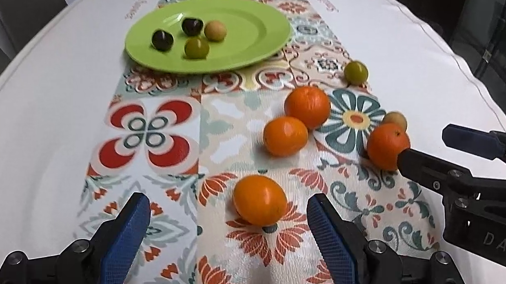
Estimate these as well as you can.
### How much is the width of the orange fruit at <259, 200>?
[A] 9 cm [B] 15 cm [C] 6 cm [D] 4 cm
[D]

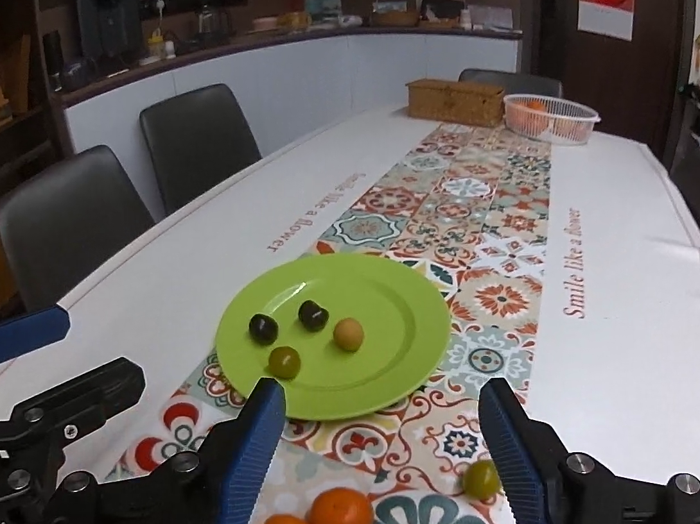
### How much is the width of the green plate?
[A] 46 cm [B] 97 cm [C] 21 cm
[C]

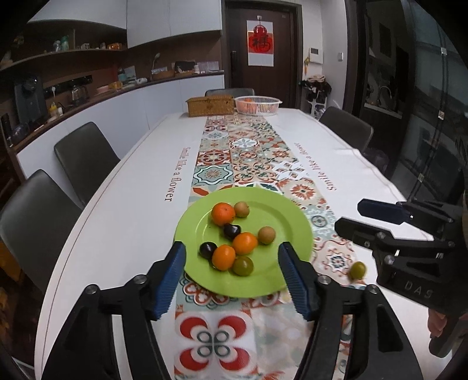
### How much is the width of the orange at <223, 257>, in centimeters? Round it.
3 cm.

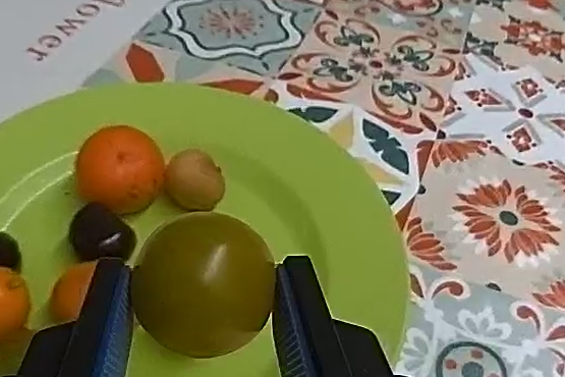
### How much is the width of the green fruit at <202, 279>, in centimeters? Round it.
3 cm.

